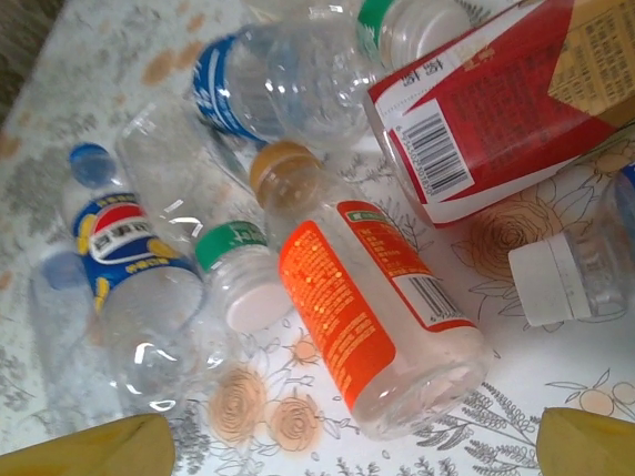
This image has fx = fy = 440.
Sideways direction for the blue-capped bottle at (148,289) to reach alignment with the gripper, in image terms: right.
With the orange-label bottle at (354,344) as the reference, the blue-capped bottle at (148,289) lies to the left in the picture.
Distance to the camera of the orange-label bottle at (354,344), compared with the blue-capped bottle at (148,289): closer.
